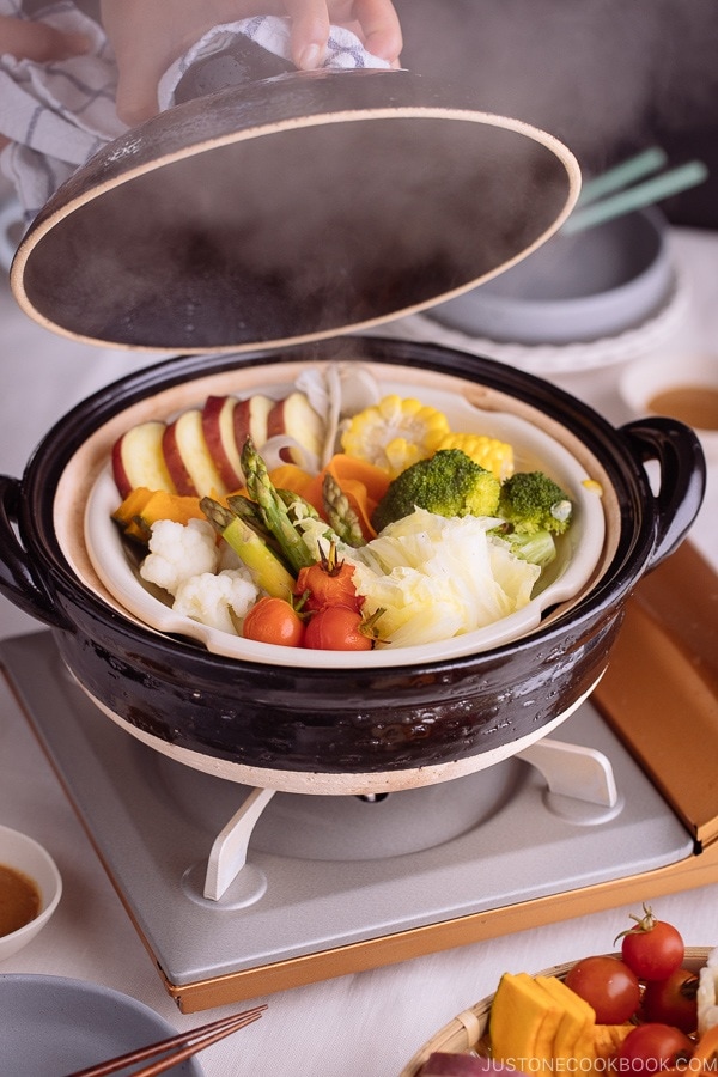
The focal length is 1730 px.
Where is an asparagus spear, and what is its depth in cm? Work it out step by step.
Location: (273, 507)
Endpoints: (242, 446), (303, 567)
Span in pixels = sqrt((303 - 242)**2 + (567 - 446)**2) = 136 px
True span ~ 5.6 cm
Distance from the camera = focal length * true span / span in pixels = 1730 * 5.6 / 136 = 71.2 cm
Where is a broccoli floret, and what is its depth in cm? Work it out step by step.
Location: (439, 490)
Endpoints: (379, 502), (497, 479)
Span in pixels = sqrt((497 - 379)**2 + (502 - 479)**2) = 120 px
True span ~ 5.1 cm
Distance from the camera = focal length * true span / span in pixels = 1730 * 5.1 / 120 = 73.5 cm
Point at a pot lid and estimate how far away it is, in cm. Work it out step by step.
Location: (288, 213)
Endpoints: (11, 275), (571, 160)
Span in pixels = sqrt((571 - 11)**2 + (275 - 160)**2) = 572 px
True span ~ 25.1 cm
Distance from the camera = focal length * true span / span in pixels = 1730 * 25.1 / 572 = 75.9 cm
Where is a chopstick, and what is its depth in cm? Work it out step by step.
Location: (636, 198)
Endpoints: (560, 230), (706, 168)
Span in pixels = sqrt((706 - 560)**2 + (230 - 168)**2) = 159 px
True span ~ 9.8 cm
Distance from the camera = focal length * true span / span in pixels = 1730 * 9.8 / 159 = 106.6 cm
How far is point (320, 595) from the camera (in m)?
0.684
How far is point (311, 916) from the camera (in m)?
0.682
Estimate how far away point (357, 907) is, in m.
0.686
